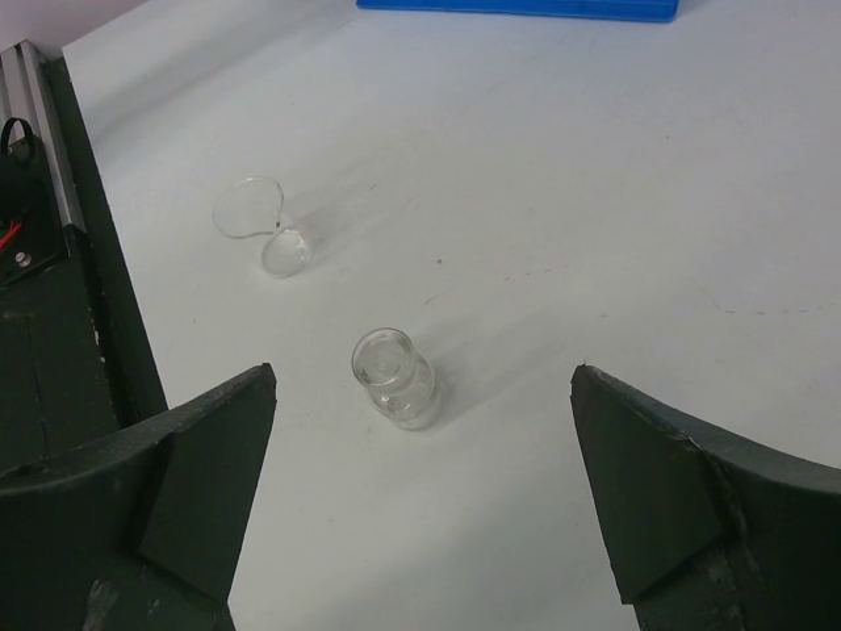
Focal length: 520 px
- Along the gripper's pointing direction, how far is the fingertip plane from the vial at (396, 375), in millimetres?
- 78 mm along the approach axis.
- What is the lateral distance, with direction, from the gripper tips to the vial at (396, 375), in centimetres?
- Probably 1.6 cm to the left.
